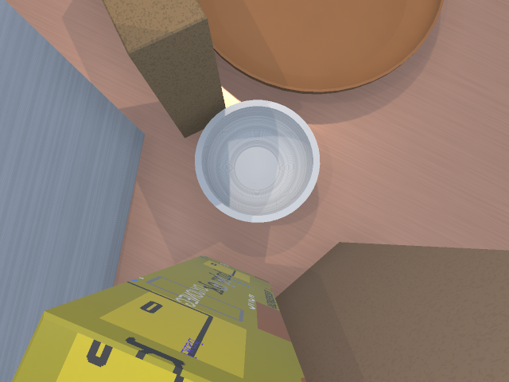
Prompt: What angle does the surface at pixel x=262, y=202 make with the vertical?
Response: 48°

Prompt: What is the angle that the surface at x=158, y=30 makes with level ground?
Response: 0°

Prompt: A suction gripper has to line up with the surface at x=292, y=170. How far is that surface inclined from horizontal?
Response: 40°

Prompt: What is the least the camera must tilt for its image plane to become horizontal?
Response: 8°

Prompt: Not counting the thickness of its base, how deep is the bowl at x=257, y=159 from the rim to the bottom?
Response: 2.9 cm

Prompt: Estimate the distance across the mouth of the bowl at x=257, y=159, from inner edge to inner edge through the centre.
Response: 7.6 cm

